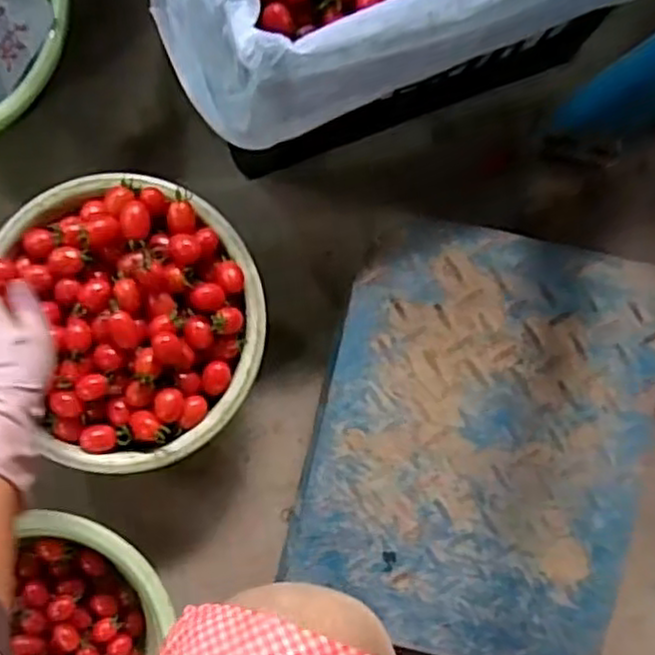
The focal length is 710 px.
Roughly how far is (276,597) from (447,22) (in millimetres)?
452

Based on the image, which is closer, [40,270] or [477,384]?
[40,270]

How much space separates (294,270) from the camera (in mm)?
777

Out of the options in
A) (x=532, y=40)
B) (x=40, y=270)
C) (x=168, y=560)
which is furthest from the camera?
(x=532, y=40)

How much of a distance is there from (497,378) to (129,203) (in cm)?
37.1

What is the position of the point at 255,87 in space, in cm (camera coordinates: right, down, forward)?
(-6.0, -17.7, 57.8)

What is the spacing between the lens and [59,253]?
0.611 m

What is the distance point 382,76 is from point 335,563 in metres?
0.422

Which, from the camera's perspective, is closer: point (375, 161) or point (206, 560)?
point (206, 560)

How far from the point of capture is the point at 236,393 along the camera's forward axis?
2.061 feet

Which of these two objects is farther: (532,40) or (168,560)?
(532,40)

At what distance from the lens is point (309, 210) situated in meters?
0.787

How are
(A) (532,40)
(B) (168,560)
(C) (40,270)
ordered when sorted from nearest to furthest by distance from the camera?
(C) (40,270)
(B) (168,560)
(A) (532,40)

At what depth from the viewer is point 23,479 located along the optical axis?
1.393 ft

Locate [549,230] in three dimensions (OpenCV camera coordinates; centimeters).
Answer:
(20.5, -8.5, 76.6)

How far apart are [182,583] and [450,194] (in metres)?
0.493

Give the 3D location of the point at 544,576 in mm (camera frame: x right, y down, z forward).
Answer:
(197, 234, 676)

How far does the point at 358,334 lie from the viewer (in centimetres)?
68.6

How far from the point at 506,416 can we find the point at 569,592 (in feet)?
0.566

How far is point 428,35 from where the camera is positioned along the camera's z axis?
0.622 m

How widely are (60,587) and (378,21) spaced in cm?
55.1

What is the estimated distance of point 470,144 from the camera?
0.811m

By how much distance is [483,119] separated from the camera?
0.803m
